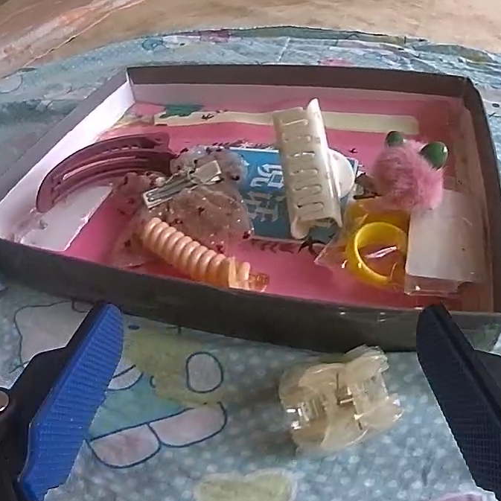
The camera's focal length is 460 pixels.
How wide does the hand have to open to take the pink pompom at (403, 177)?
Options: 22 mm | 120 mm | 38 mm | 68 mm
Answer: 38 mm
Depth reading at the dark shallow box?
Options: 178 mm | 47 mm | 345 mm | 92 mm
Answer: 178 mm
